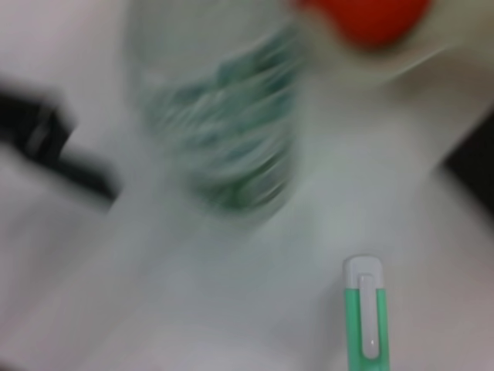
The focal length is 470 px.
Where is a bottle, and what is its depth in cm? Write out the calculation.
Location: (213, 63)
Endpoints: (137, 105), (293, 105)
Size in pixels = 293 - 137 = 156 px
Real size: about 9.2 cm
Distance from the camera = focal length * real size / size in pixels = 470 * 9.2 / 156 = 27.7 cm
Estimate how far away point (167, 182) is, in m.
0.264
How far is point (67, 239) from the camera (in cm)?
25.9
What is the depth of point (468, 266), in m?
0.238
